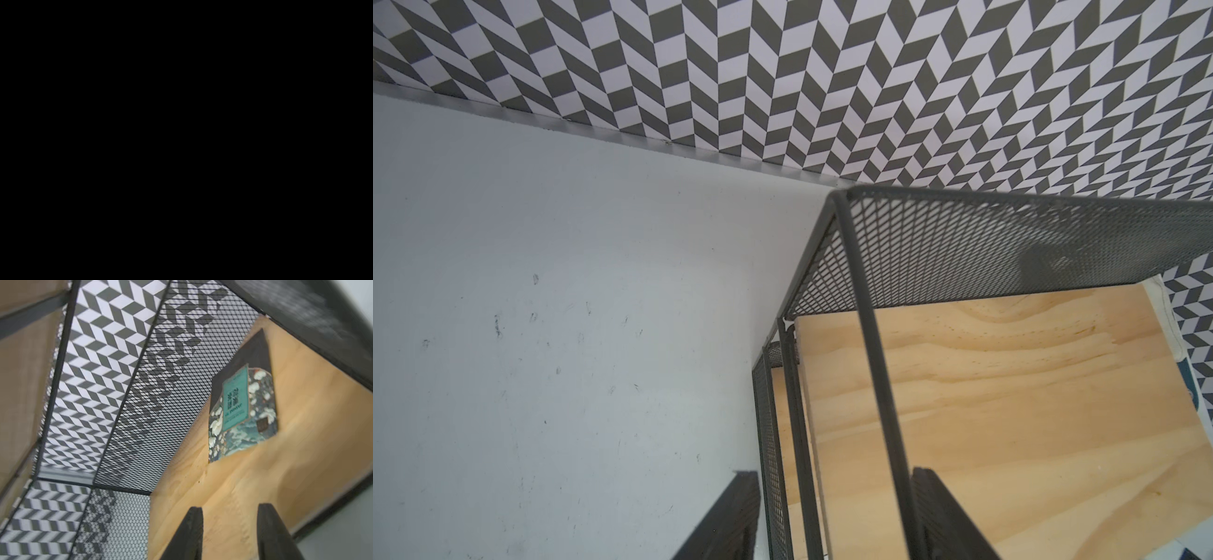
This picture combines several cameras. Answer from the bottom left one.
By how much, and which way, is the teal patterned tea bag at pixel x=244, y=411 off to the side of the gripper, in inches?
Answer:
0.9in right
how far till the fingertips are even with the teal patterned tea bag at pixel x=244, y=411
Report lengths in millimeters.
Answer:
approximately 69mm
